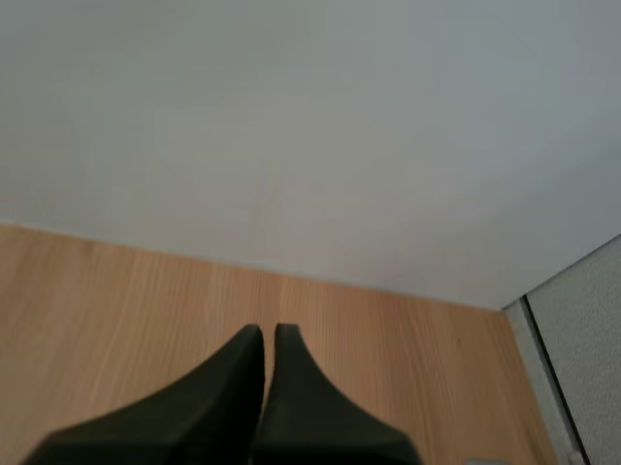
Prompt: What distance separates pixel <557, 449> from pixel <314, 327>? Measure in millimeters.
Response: 314 mm

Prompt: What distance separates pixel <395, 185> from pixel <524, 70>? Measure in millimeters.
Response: 128 mm

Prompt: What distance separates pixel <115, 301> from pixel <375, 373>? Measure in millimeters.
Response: 287 mm

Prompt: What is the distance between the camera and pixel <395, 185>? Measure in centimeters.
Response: 33.2 cm

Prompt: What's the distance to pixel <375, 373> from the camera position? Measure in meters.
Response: 0.420 m

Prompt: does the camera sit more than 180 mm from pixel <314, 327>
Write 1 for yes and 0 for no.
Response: 1

